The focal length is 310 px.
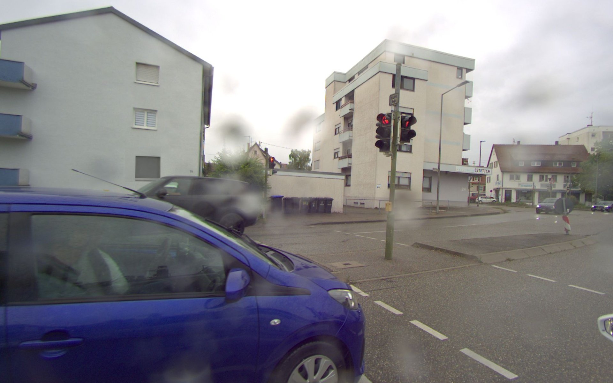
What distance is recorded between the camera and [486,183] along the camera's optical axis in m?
74.2

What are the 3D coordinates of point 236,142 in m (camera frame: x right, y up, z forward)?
(-4.01, 2.74, 17.52)

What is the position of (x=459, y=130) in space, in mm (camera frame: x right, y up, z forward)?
(16002, 6489, 33270)

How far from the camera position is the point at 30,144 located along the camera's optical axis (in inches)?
673

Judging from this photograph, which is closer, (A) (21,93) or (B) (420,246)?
(B) (420,246)

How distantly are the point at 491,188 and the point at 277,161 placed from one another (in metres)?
48.7

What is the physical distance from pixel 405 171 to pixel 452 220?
13614mm

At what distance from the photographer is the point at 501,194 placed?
218 feet

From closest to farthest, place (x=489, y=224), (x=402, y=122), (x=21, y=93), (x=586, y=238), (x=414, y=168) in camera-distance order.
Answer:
(x=402, y=122) → (x=586, y=238) → (x=489, y=224) → (x=21, y=93) → (x=414, y=168)

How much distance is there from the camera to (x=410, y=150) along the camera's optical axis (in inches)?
1154

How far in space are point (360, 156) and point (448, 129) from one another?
10235 millimetres

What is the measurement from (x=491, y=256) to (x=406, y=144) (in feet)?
77.5

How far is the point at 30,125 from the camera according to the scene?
673 inches

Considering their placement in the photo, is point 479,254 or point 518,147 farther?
point 518,147

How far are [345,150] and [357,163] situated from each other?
178 inches

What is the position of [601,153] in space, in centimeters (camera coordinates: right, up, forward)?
(4915, 646, 5268)

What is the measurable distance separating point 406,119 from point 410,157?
2365 cm

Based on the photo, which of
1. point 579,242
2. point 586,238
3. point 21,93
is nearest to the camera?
point 579,242

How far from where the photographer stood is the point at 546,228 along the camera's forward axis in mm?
11814

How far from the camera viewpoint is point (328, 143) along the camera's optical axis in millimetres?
39011

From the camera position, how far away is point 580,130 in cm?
6748

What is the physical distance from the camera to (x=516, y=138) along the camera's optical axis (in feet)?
230
